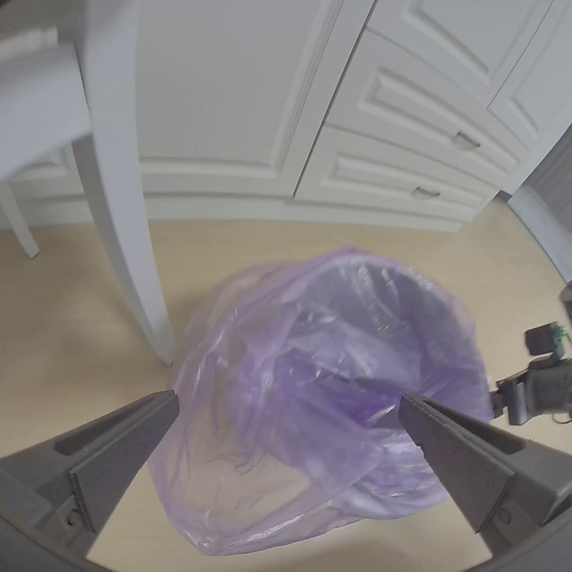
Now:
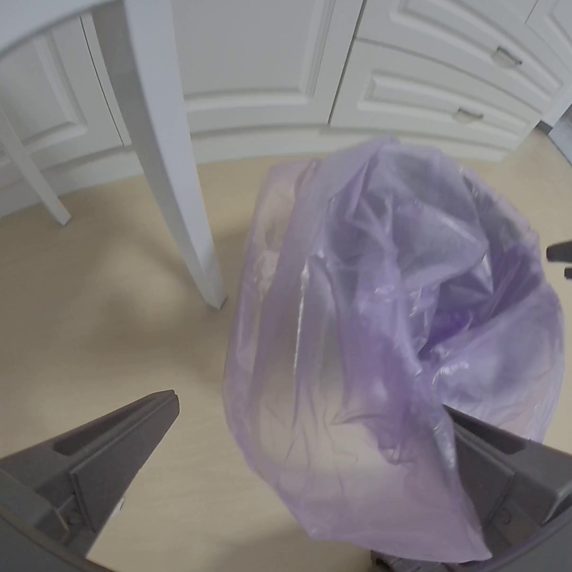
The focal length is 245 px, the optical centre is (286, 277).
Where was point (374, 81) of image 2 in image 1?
[338, 162]
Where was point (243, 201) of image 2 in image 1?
[204, 262]
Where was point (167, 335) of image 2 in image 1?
[115, 385]
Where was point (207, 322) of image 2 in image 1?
[155, 377]
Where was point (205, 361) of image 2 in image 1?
hidden
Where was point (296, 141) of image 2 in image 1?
[262, 209]
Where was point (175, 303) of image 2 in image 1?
[127, 355]
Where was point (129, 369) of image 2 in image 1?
[76, 413]
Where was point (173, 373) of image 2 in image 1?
hidden
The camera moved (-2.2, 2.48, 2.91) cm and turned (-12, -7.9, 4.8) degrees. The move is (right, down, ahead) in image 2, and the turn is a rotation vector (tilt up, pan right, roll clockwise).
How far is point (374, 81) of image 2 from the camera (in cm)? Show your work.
Same point in image 1: (338, 162)
Lens distortion: too large to triangulate
Depth ≈ 37.5 cm
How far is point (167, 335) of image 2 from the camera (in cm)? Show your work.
Same point in image 1: (115, 385)
Lens distortion: too large to triangulate
Depth ≈ 32.8 cm
